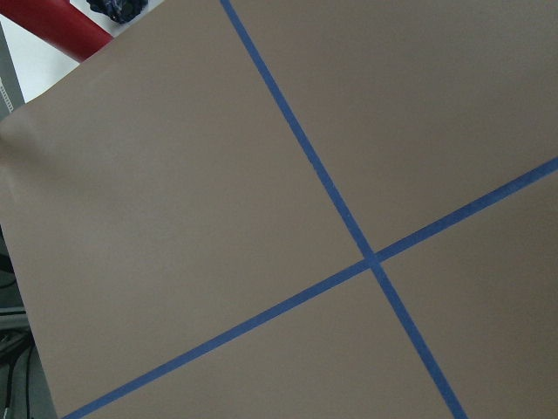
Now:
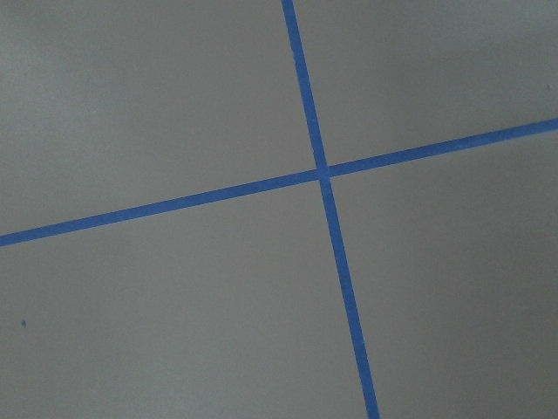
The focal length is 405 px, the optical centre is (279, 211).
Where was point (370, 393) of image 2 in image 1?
out of view
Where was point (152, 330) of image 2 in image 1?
out of view
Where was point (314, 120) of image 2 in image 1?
[348, 215]
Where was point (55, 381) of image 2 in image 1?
out of view
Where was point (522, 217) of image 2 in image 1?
out of view
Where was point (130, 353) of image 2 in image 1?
out of view
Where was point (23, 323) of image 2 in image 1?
out of view
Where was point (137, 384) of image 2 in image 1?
out of view
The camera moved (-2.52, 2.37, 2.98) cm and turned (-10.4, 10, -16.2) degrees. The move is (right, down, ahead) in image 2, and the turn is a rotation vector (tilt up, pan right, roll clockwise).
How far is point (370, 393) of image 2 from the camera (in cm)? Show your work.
In image 1: out of view, so can't triangulate
Estimated depth ~ 35.2 cm
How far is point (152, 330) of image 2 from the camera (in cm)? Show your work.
In image 1: out of view, so can't triangulate
Estimated depth ~ 36.9 cm
